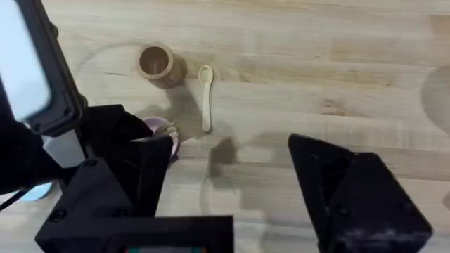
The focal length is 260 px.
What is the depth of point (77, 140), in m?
0.226
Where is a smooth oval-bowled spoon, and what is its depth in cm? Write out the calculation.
Position in the image: (205, 71)
Opposite edges: (206, 65), (206, 131)
Span in the image = 131 - 65 = 66 px
Real span ≈ 11.2 cm
Distance = focal length × real span / span in the image = 260 × 11.2 / 66 = 44.1 cm
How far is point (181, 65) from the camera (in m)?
0.422
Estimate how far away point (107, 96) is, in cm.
43.7
